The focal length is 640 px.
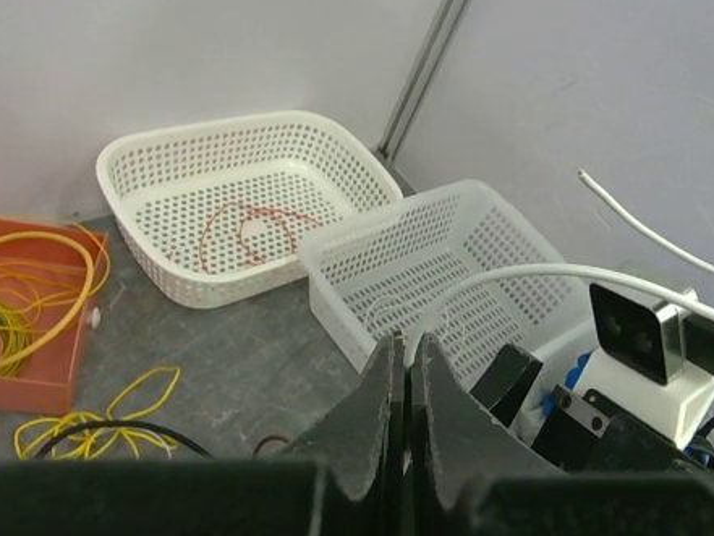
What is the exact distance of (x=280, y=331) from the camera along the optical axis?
75.9cm

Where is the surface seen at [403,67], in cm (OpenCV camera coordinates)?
(7.4, -31.2, 98.4)

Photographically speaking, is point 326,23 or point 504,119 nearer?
point 326,23

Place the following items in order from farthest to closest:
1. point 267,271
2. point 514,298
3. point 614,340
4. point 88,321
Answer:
1. point 514,298
2. point 267,271
3. point 88,321
4. point 614,340

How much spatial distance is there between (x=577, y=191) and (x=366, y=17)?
37.4cm

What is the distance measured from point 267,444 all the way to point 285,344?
12.8 centimetres

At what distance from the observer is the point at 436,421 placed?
0.09 m

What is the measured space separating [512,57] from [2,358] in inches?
28.15

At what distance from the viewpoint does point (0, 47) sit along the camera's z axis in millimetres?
606

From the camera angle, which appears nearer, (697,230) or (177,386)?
(177,386)

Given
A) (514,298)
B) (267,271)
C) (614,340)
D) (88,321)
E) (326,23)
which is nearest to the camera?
(614,340)

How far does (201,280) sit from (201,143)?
9.74 inches

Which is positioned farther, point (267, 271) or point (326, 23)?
point (326, 23)

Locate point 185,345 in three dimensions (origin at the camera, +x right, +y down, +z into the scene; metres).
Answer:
(-0.185, 0.084, 0.708)

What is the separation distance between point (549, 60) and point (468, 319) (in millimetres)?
369

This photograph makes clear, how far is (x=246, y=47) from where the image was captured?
0.78 metres

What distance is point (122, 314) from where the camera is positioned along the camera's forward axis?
2.329 feet

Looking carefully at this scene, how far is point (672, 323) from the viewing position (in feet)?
0.80

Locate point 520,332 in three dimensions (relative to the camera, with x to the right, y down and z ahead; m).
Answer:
(0.231, 0.091, 0.879)

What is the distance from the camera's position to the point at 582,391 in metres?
0.29

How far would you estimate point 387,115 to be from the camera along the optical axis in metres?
1.06

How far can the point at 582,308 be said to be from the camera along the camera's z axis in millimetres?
827

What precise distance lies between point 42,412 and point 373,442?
24.08 inches
